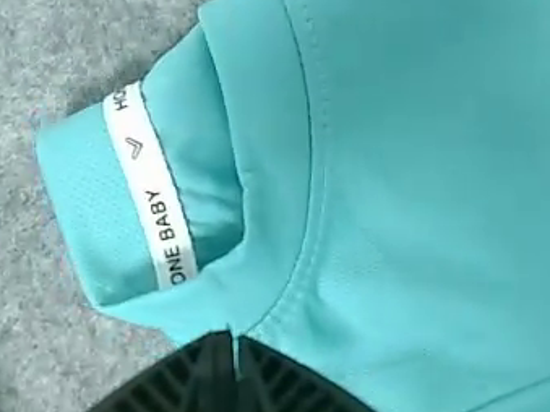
Query: width of the label?
Result: 11 mm
Query: In the actual world, the teal shirt @ 481,143 is how far from the label @ 138,148?
Result: 86 mm
Query: The label — how long is it?
Result: 49 mm
Query: Estimate the distance from the camera to the label.
Result: 175 mm
